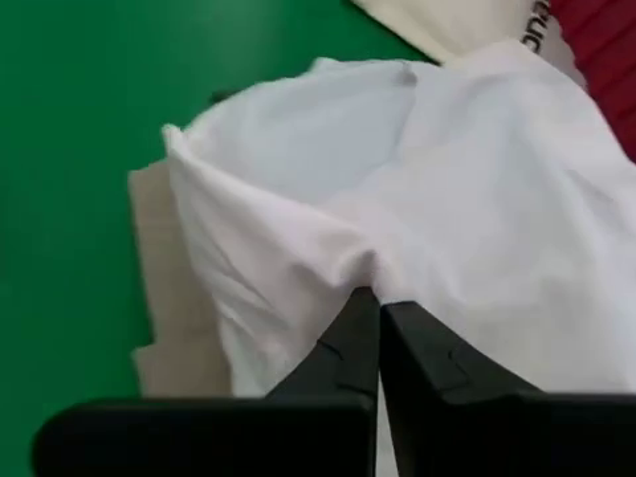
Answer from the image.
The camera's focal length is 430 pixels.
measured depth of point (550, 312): 13cm
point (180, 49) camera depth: 30cm
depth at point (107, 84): 28cm
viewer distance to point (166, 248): 24cm
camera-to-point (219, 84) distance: 30cm
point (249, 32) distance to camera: 32cm
